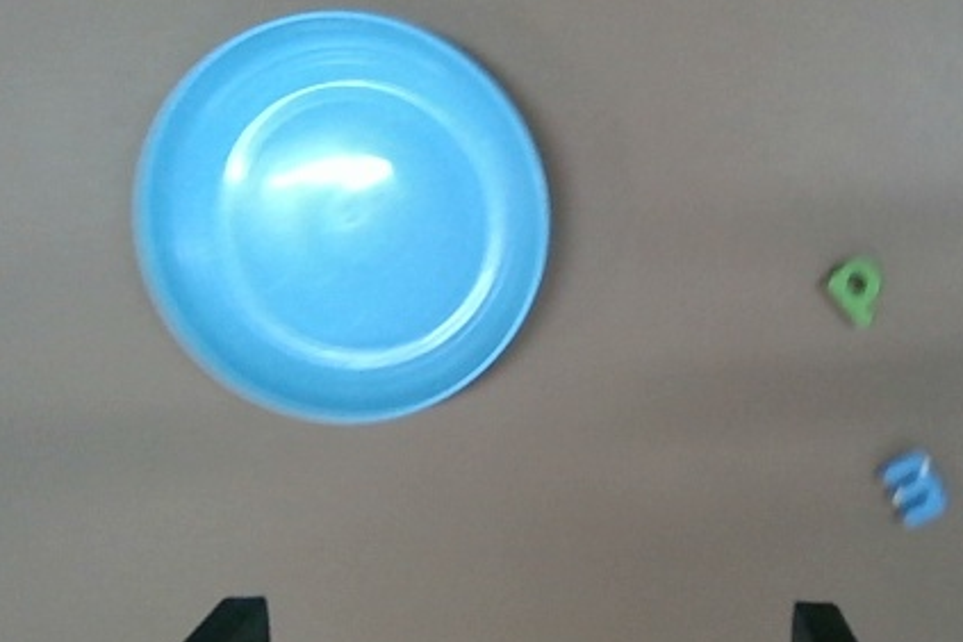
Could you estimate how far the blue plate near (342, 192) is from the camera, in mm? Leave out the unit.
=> 444
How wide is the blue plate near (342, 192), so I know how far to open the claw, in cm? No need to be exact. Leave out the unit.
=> 20
